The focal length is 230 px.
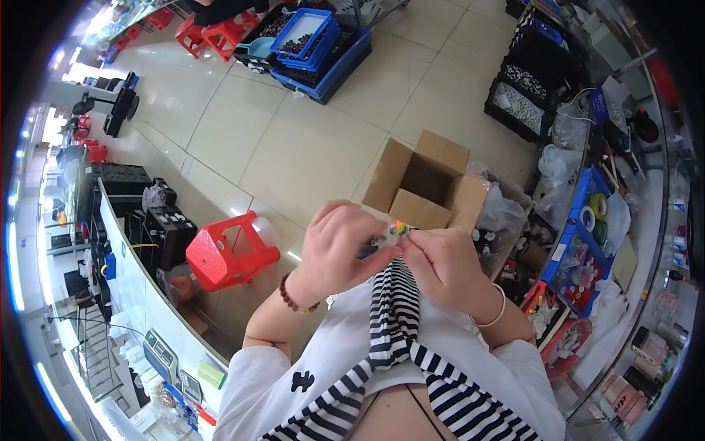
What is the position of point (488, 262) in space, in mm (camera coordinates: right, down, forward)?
(724, 174, 1126)

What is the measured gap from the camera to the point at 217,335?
1462 mm

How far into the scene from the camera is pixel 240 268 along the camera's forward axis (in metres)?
1.116

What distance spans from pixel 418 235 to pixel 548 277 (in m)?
0.798

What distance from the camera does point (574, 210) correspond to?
609mm

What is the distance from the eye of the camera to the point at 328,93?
1.237 meters

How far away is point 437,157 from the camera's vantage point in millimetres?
955

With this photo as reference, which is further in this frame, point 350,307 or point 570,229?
point 570,229

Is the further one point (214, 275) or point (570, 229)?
point (214, 275)

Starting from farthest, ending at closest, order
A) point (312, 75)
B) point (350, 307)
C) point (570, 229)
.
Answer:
point (312, 75)
point (570, 229)
point (350, 307)

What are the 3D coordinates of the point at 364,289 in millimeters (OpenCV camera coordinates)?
(7, 88, 335)

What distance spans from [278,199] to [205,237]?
58.3 cm

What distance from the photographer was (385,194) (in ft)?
3.217

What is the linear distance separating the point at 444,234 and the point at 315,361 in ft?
0.584

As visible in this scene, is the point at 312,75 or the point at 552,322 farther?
the point at 312,75

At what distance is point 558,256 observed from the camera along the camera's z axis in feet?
2.045

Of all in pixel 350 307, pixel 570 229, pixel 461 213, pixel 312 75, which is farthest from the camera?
pixel 312 75

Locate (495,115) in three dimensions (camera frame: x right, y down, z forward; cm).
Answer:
(94.2, -80.4, 121.2)

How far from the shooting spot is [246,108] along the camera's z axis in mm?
1357

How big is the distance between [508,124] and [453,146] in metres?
0.755

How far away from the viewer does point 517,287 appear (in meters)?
0.999

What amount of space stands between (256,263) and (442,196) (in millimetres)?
1096

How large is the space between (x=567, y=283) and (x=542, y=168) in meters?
0.715
